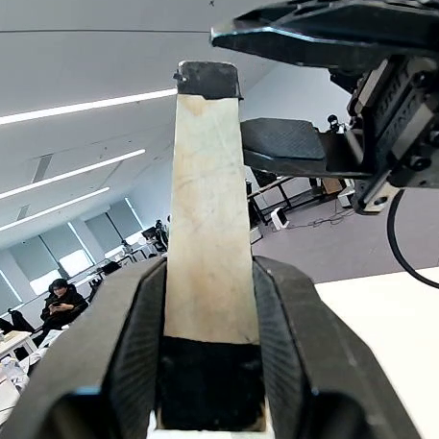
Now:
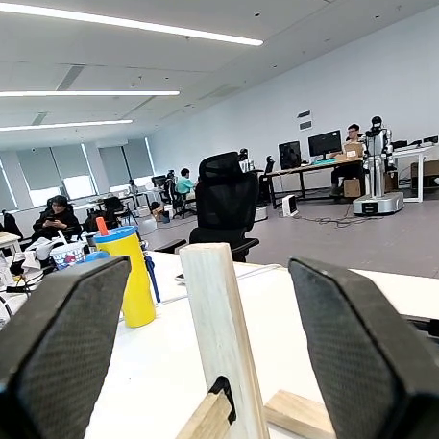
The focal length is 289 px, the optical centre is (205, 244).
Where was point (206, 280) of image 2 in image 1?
moved
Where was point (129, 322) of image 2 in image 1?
hidden
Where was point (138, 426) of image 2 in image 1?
out of view
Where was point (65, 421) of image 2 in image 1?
on the gripper
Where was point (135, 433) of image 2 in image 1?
out of view
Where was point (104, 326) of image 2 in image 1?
on the gripper
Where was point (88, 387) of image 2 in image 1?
on the gripper
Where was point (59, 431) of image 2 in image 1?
on the gripper
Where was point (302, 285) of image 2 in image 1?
on the gripper
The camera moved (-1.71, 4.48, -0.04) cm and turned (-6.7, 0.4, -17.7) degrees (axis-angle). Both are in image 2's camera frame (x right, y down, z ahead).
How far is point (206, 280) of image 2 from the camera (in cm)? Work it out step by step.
Match in image 1: it moved, so can't triangulate
Depth by eye ≈ 20.0 cm
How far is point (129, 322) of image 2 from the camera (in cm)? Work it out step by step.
Match in image 1: hidden, so can't triangulate
Depth by eye ≈ 61.8 cm
